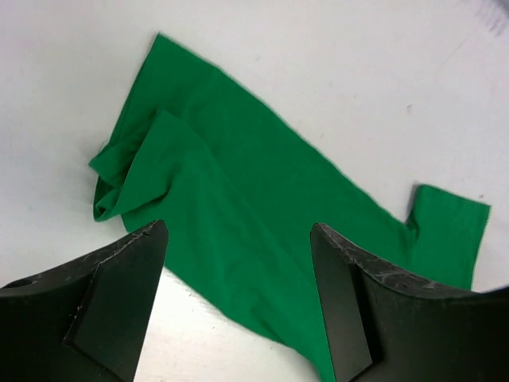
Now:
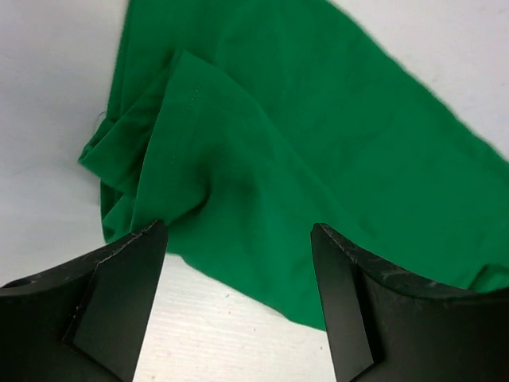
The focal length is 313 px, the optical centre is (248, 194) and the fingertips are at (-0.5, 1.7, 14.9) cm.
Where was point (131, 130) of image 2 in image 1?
[123, 152]
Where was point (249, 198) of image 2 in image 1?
[195, 203]
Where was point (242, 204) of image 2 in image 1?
[191, 206]
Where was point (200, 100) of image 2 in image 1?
[169, 138]
